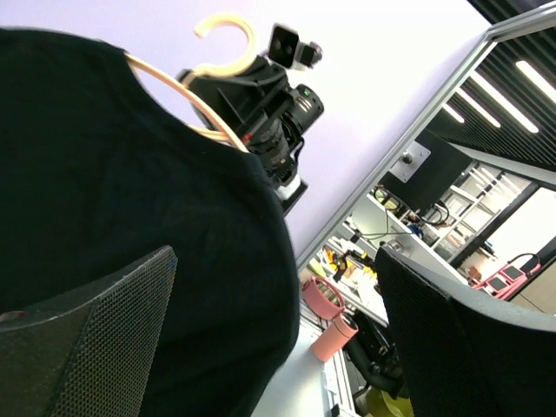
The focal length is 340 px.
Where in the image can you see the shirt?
(129, 191)

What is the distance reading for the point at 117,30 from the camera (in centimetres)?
79.6

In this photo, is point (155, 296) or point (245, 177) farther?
point (245, 177)

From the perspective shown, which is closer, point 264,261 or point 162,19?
point 264,261

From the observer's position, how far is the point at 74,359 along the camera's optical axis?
0.247 feet

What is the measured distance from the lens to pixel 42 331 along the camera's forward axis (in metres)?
0.065

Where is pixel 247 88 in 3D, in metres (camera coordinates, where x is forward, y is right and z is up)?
(0.358, -0.034, 0.131)

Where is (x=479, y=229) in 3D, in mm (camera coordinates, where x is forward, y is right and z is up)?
(4908, 2918, -266)

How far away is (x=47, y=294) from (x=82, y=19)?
77.5 cm

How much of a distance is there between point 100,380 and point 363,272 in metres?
1.592

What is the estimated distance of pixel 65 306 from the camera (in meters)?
0.083

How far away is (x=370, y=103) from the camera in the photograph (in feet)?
2.809

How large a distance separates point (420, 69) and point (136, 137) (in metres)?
0.775

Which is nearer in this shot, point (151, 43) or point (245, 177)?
point (245, 177)

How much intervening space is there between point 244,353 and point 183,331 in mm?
55

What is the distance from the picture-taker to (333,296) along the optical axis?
48.56 inches

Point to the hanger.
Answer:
(187, 95)

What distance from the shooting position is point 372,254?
1.049 m

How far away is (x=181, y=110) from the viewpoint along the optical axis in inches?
33.97
